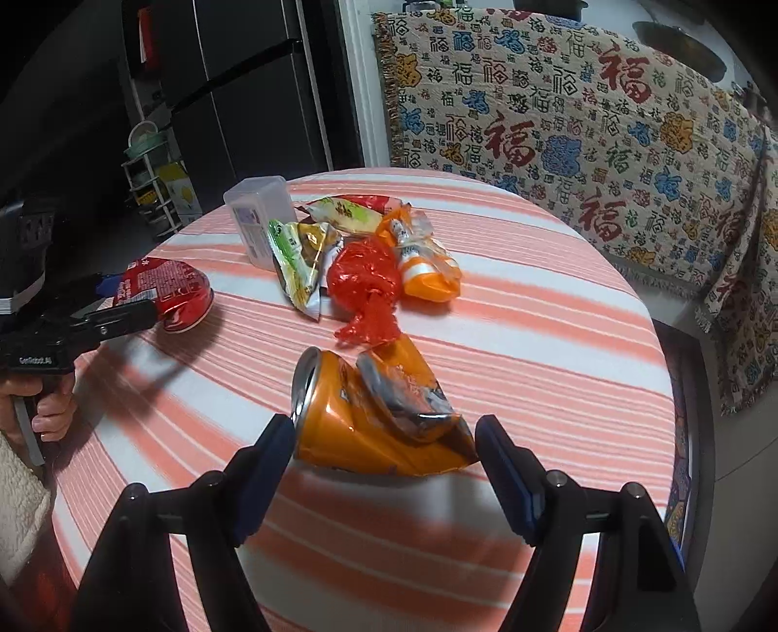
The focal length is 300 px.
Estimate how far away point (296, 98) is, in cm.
58.3
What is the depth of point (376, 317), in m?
0.184
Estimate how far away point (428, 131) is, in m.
0.584
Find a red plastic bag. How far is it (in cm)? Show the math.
Location: (363, 277)
Opposite edges: (331, 297), (402, 286)
Apparent size = sqrt((402 - 331)^2 + (297 - 286)^2) = 72 px
Actual size ≈ 4.8 cm
Depth = focal length * actual size / apparent size = 300 * 4.8 / 72 = 20.0 cm
